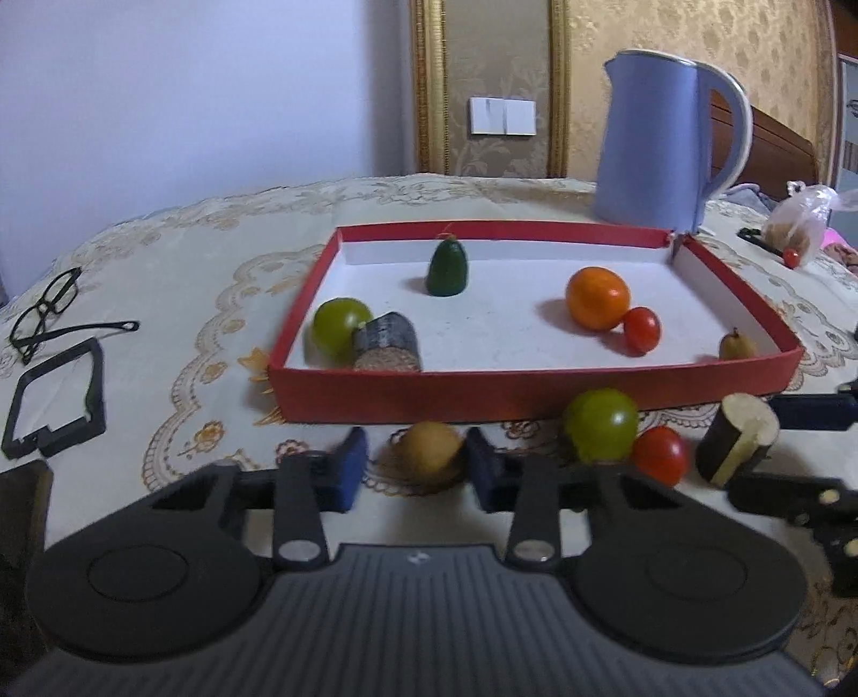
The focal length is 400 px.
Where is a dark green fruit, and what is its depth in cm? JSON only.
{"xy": [448, 267], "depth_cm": 26.9}
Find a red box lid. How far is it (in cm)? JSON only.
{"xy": [537, 394], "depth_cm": 16.8}
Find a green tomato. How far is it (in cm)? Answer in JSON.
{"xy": [340, 327], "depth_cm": 20.7}
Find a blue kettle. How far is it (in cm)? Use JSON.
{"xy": [665, 144], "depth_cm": 35.2}
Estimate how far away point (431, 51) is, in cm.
69.3
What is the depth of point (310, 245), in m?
0.380
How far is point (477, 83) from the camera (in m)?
0.772
